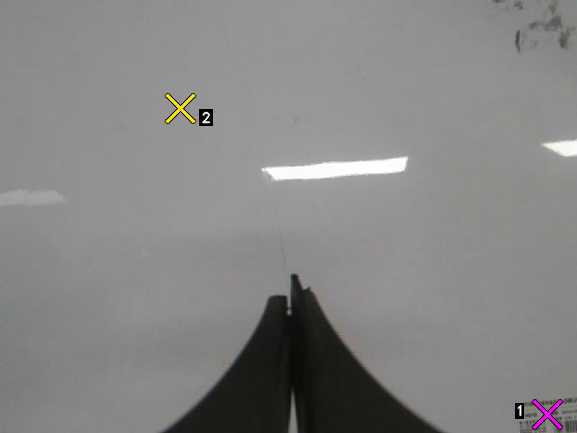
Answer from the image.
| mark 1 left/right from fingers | right by 184 millimetres |
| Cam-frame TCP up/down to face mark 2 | up |
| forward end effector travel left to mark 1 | 151 millimetres |
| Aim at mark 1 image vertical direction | down |
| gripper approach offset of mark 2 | 227 millimetres |
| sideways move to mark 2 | left by 80 millimetres |
